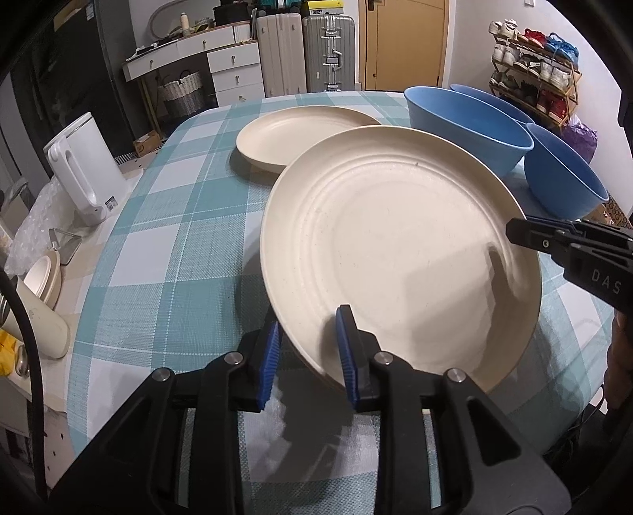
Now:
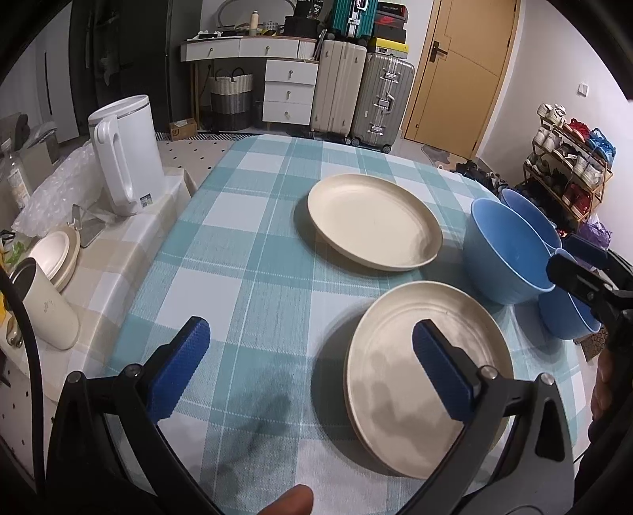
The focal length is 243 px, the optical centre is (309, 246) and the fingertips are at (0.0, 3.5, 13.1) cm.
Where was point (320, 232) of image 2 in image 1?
[252, 161]
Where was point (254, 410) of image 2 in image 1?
[191, 344]
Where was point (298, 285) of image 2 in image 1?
[233, 212]
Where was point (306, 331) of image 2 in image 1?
[240, 251]
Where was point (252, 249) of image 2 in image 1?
[190, 197]
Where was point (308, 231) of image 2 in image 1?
[243, 167]
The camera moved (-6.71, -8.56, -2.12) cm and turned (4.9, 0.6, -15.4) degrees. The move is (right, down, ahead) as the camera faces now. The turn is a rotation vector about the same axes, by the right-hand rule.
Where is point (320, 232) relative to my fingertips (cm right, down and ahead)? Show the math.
In image 1: (252, 161)
Lens distortion: too large to triangulate
Depth by eye ≈ 33.0 cm
Right of the camera = (x − centre x) × depth ÷ focal length = (320 − 309) × 33.0 ÷ 243 = 1.5 cm
Down from the camera = (y − centre y) × depth ÷ focal length = (232 − 246) × 33.0 ÷ 243 = -1.9 cm
From the fingertips = (right, down, depth) − fingertips = (1.5, -1.9, 33.0) − (0.0, 3.5, 13.1) = (1.5, -5.4, 19.9) cm
Is that point where the fingertips would close? no
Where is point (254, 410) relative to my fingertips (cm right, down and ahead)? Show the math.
In image 1: (191, 344)
Lens distortion: too large to triangulate
Depth by eye ≈ 18.3 cm
Right of the camera ≈ -5.0 cm
Down from the camera ≈ 15.2 cm
From the fingertips = (right, down, depth) − fingertips = (-5.0, 15.2, 18.3) − (0.0, 3.5, 13.1) = (-5.0, 11.7, 5.2) cm
Is that point where the fingertips would close? no
